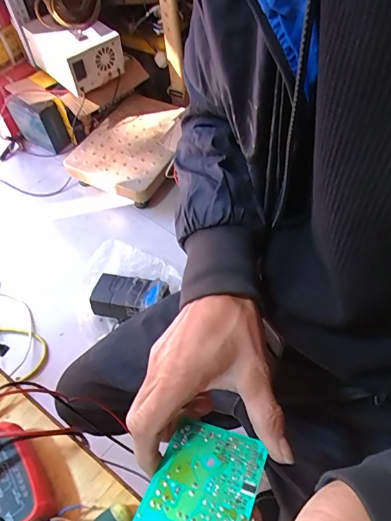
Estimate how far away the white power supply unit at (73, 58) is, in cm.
126.5
